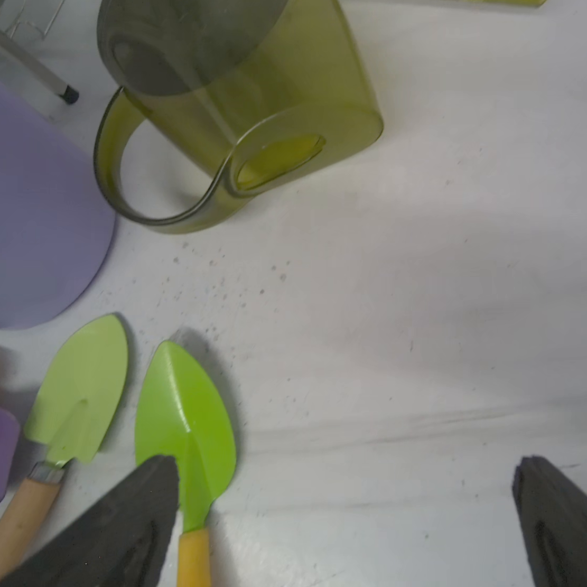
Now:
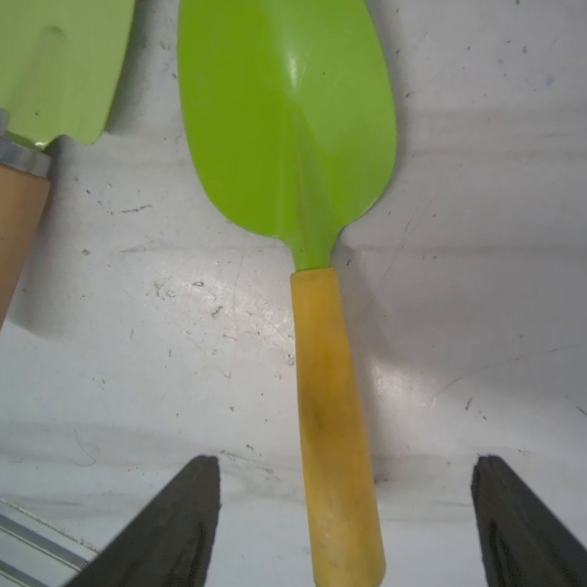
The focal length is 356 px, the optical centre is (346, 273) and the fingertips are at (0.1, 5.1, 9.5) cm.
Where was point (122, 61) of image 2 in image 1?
[113, 415]
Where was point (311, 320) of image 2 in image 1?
[182, 568]
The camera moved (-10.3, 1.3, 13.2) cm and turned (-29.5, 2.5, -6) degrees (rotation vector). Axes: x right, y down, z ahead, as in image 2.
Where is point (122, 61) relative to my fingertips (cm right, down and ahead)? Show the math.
Same point in image 1: (113, 415)
Lens distortion: small, but non-square pixels can throw off triangulation
Depth by eye ≈ 13.1 cm
Right of the camera ≈ -8.2 cm
Down from the camera ≈ -7.3 cm
From the fingertips = (right, down, depth) - fingertips = (-8.2, -7.3, 13.1) - (0.1, 5.1, 9.5) = (-8.3, -12.4, 3.6) cm
Between the fingers? no
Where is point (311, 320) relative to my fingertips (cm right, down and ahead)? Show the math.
Same point in image 1: (182, 568)
Lens distortion: small
Corrected for the turn = (182, 568) rotated by (29.5, -2.5, 6) degrees = (184, 325)
Parallax in x = 184 - 311 = -127 px
Pixels from centre = 184 - 346 = -162 px
Depth = (focal length × move right - pixels from centre × move ahead) / parallax = (356 × (-10.3) - (-162) × 13.2) / (-127) = (-3666.8 - (-2138.4)) / (-127) = -1528.4 / (-127) = 12.0 cm
Right of the camera = (x - centre x) × depth / focal length = (311 - 346) × 12.0 / 356 = -1.2 cm
Down from the camera = (y - centre y) × depth / focal length = (320 - 273) × 12.0 / 356 = 1.6 cm
From the fingertips = (right, down, depth) - fingertips = (-1.2, 1.6, 12.0) - (0.1, 5.1, 9.5) = (-1.3, -3.5, 2.5) cm
Between the fingers? no
